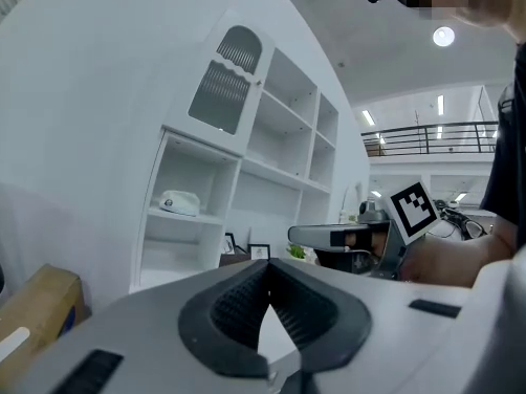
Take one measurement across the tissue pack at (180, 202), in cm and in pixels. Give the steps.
Actual size ≈ 13.1 cm
Endpoints: (158, 199), (199, 205)
Size in the image = √((199 - 158)² + (205 - 199)²) = 41 px
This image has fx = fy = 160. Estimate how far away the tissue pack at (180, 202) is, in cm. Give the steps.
Distance = focal length × actual size / size in the image = 160 × 13.1 / 41 = 51.1 cm
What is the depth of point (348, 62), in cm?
393.8
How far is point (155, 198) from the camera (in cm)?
59.4
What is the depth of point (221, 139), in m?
0.524
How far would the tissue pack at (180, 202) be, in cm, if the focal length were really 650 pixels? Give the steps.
Distance = focal length × actual size / size in the image = 650 × 13.1 / 41 = 207.7 cm
